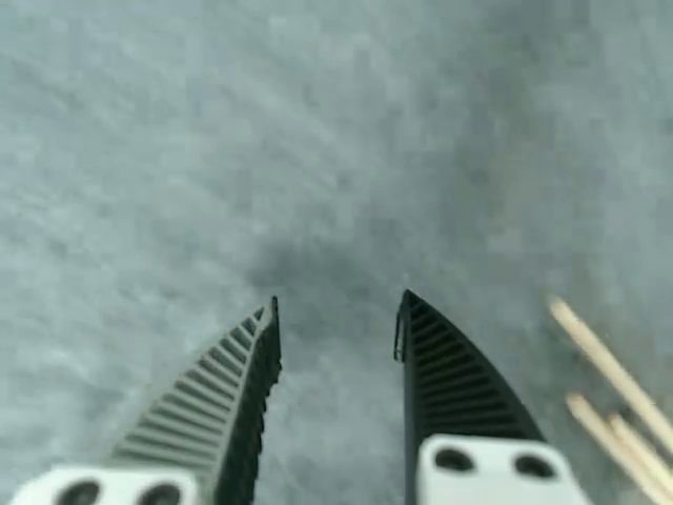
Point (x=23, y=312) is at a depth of 124 millimeters.
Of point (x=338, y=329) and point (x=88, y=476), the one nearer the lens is point (x=88, y=476).
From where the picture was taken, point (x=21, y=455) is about 133 millimeters away.
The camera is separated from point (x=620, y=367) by 142 millimeters.
